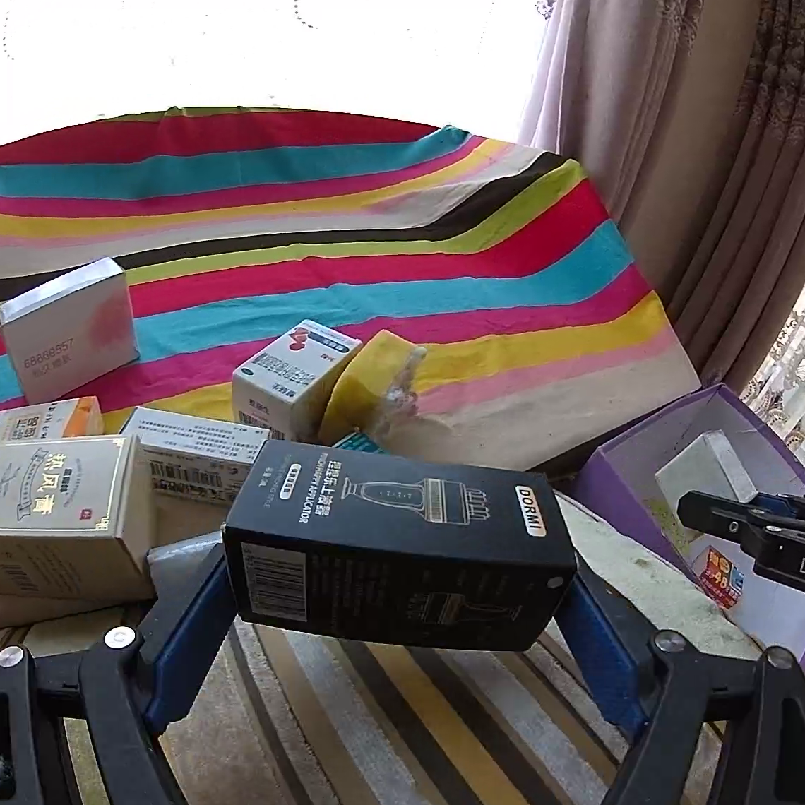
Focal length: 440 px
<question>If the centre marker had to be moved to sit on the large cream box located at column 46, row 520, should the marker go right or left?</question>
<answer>Left</answer>
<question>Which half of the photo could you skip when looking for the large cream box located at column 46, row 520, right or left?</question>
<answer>Right</answer>
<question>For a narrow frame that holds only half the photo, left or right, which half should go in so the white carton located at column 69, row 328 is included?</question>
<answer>Left</answer>
